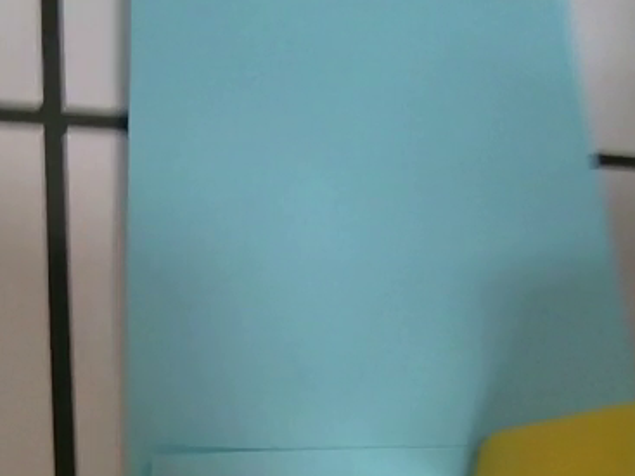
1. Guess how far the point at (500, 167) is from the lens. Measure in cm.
Roughly 16.5 cm.
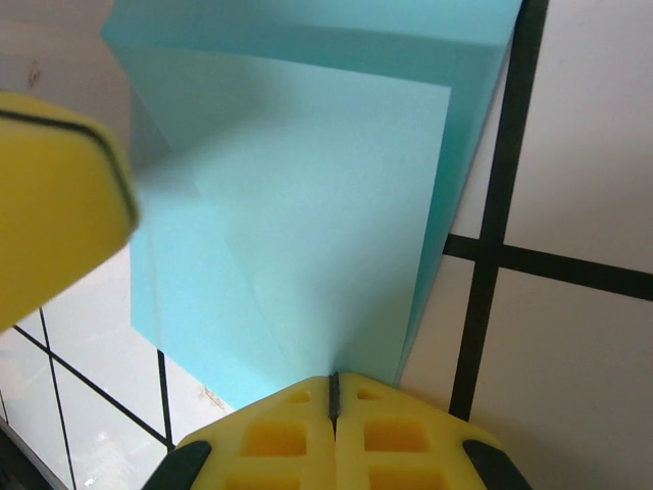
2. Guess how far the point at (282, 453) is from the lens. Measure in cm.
Roughly 7.3 cm.
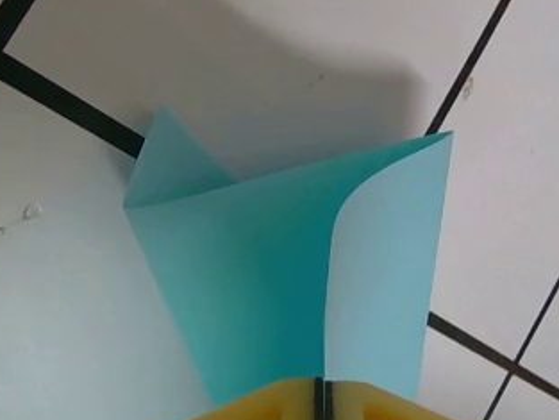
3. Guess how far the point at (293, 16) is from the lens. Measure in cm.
Roughly 13.8 cm.
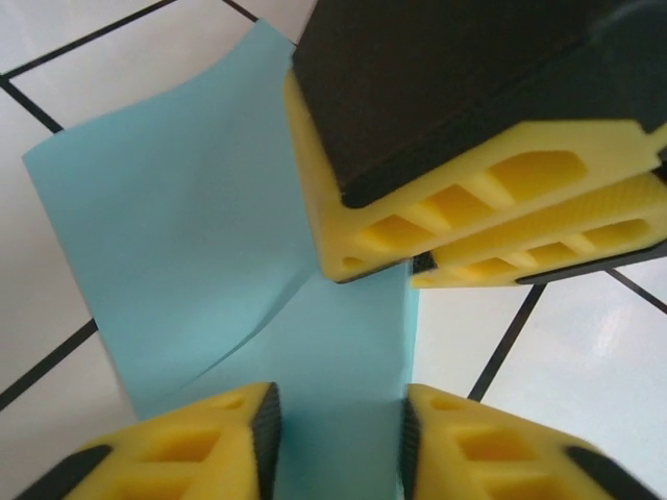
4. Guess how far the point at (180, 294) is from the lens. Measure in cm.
Roughly 12.7 cm.
